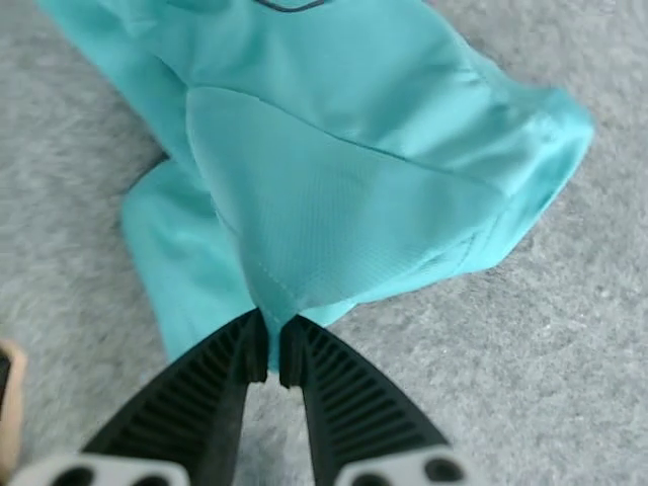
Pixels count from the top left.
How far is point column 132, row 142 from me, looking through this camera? 0.237 metres.
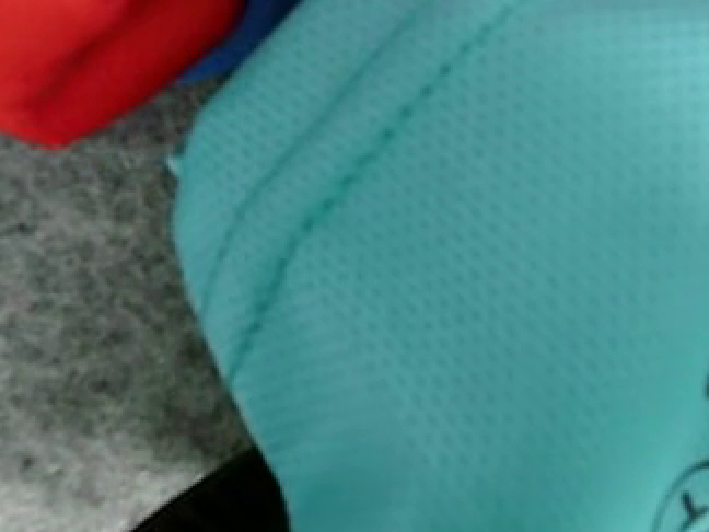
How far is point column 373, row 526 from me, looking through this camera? 0.094 metres.
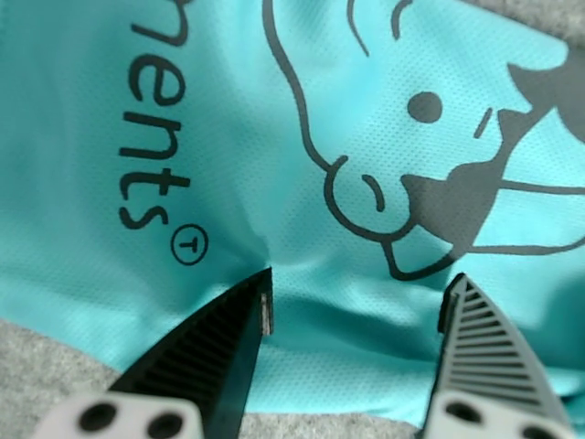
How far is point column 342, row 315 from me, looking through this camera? 0.134 metres.
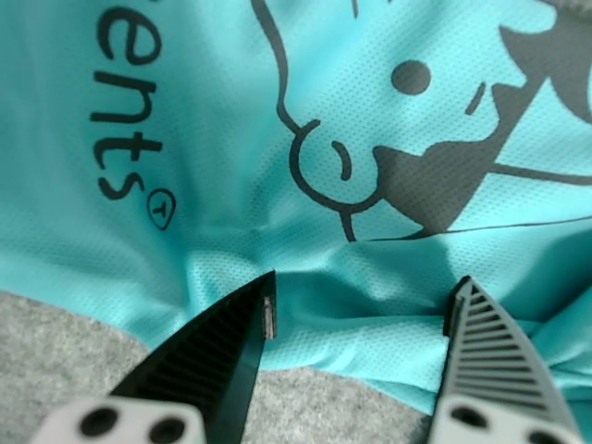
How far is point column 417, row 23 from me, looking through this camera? 0.108 metres.
